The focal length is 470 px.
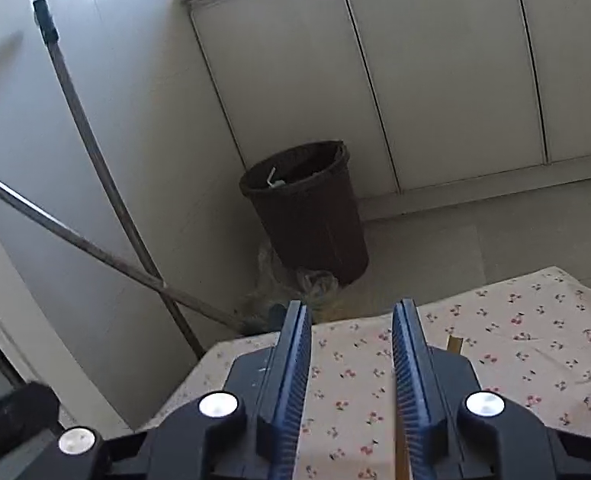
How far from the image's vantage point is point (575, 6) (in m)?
0.853

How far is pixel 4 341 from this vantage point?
1.402 feet

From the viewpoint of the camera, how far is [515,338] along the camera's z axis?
1.488 feet

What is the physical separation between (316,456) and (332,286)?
1.992 feet

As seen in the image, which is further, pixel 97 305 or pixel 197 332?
pixel 197 332

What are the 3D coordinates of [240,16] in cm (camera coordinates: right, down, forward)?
(-14.9, -55.2, 107.4)

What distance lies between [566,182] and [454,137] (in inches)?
13.71

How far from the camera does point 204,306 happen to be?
0.734 m

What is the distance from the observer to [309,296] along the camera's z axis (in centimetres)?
102.5

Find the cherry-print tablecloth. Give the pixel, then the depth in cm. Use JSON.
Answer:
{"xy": [552, 331], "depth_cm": 43.6}

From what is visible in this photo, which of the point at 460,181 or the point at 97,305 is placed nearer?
the point at 97,305

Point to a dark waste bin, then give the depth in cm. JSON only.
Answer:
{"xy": [308, 208], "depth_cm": 99.4}

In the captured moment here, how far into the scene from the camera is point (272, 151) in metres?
1.252

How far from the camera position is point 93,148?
0.641m

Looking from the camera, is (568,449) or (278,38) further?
(278,38)

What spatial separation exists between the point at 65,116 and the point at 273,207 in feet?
1.581

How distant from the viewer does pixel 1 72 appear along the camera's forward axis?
57.2cm

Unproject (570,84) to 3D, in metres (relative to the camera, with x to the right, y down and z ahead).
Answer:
(0.666, -0.375, 0.958)

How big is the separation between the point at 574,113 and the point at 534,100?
11.7 cm
